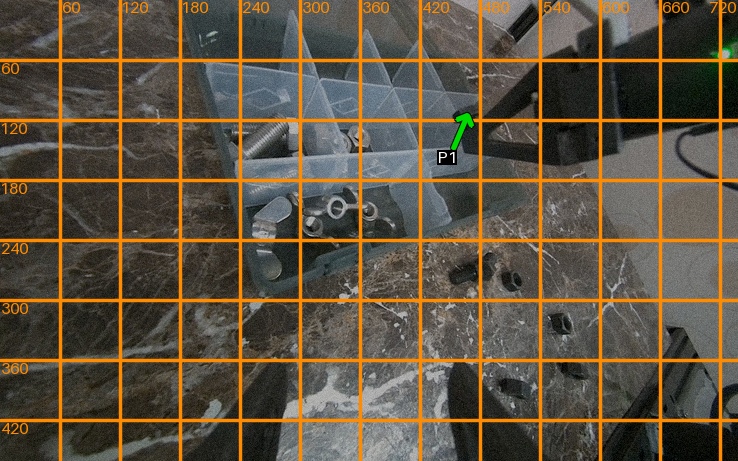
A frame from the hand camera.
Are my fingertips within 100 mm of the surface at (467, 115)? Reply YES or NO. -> NO
